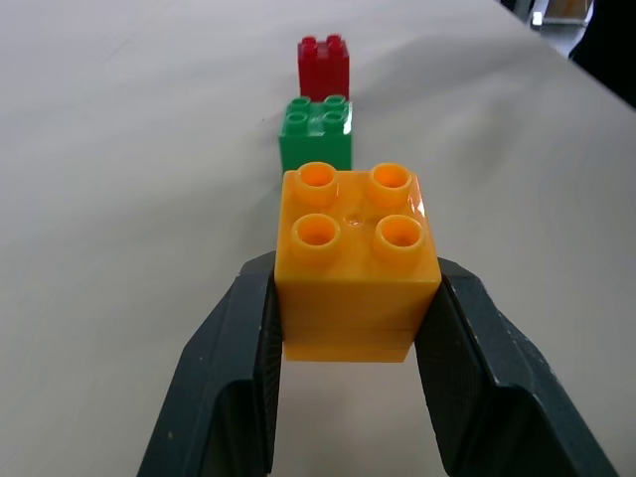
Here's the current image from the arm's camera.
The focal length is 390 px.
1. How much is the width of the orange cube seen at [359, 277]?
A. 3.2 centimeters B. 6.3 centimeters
A
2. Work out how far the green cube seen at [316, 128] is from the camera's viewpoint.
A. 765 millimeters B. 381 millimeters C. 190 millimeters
C
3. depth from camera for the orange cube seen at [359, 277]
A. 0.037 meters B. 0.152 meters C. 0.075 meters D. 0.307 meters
C
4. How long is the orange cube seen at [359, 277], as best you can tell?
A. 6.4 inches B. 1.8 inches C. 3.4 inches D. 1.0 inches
B
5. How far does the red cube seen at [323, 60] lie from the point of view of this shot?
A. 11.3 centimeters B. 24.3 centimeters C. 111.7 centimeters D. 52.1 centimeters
B
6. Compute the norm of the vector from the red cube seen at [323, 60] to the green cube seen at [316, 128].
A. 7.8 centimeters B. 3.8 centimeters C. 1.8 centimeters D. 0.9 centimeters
A
